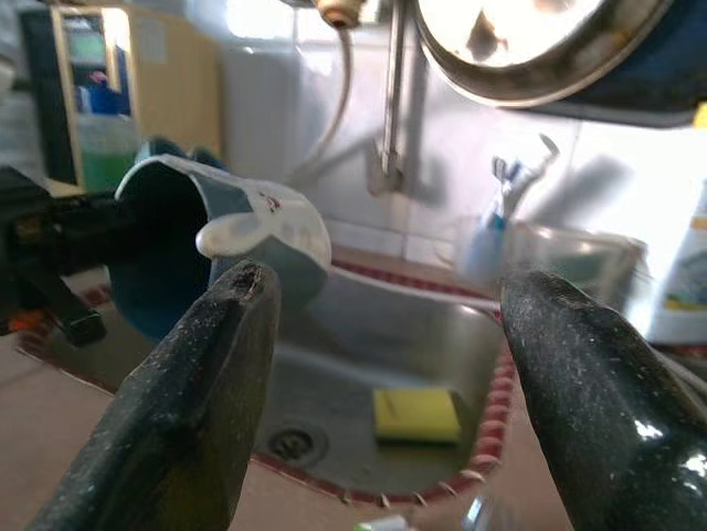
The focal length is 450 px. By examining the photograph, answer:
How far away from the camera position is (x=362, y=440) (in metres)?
0.52

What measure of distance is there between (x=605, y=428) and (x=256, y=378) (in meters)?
0.06

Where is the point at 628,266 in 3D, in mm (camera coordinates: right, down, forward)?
(277, 8, 452)

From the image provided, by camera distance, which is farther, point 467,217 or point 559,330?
point 467,217

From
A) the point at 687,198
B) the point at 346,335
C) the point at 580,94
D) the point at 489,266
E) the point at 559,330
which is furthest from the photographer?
the point at 346,335

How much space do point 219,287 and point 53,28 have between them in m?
0.67

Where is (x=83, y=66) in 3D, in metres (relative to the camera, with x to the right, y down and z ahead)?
(-0.342, -0.239, 0.557)

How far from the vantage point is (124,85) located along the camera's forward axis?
0.54 meters

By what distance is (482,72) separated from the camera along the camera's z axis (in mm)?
475

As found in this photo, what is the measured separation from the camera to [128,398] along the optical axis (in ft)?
0.19

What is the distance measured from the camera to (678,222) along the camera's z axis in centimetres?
40.9

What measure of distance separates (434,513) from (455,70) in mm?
438

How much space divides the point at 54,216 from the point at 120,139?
301 mm

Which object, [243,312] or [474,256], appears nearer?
[243,312]

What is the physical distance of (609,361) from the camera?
63 millimetres

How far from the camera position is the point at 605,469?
0.06 metres

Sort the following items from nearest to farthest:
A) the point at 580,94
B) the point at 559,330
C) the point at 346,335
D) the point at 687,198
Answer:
the point at 559,330, the point at 687,198, the point at 580,94, the point at 346,335

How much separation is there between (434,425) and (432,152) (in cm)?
33.7

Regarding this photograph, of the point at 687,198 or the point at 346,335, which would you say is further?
the point at 346,335

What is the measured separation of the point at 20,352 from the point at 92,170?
0.703 feet

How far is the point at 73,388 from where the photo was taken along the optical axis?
31.3cm

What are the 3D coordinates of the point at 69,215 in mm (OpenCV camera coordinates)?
(-145, -22, 224)

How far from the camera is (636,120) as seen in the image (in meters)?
0.47
